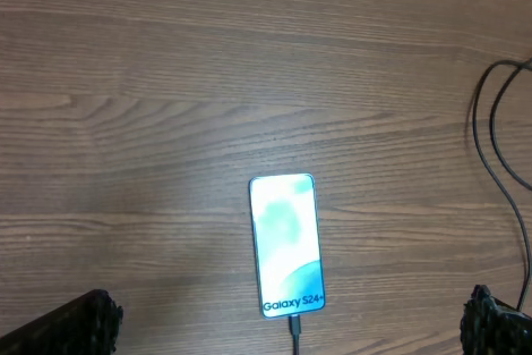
How far from the camera would you say the phone is (cm)? Tell me briefly.
=> 42.4cm from the camera.
The phone less wide than 4cm?
=> no
Can u tell how long the phone is
Answer in cm. Tell me briefly.
=> Somewhere around 15.7cm.
